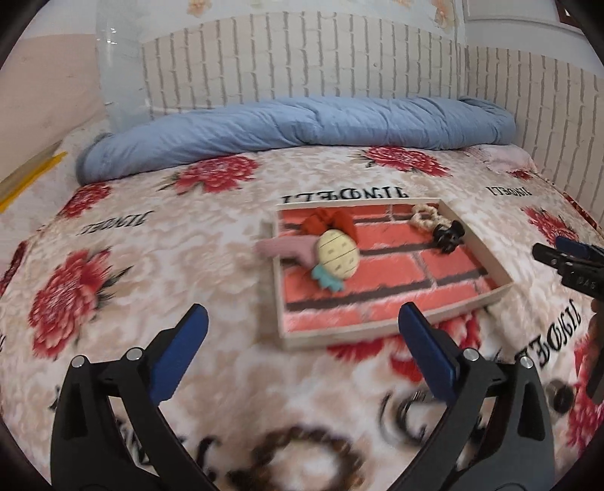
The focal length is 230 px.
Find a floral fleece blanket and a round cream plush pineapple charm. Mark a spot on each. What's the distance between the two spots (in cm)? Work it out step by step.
Floral fleece blanket: pixel (135, 249), depth: about 35.6 cm
Round cream plush pineapple charm: pixel (338, 254), depth: about 27.6 cm
Difference in the image plane: about 35.5 cm
Depth difference = 35.6 - 27.6 = 8.0 cm
Distance = sqrt(difference in the image plane^2 + depth difference^2) = sqrt(35.5^2 + 8.0^2) = 36.4 cm
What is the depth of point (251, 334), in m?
0.241
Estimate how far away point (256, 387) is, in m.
0.193
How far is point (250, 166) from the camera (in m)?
0.643
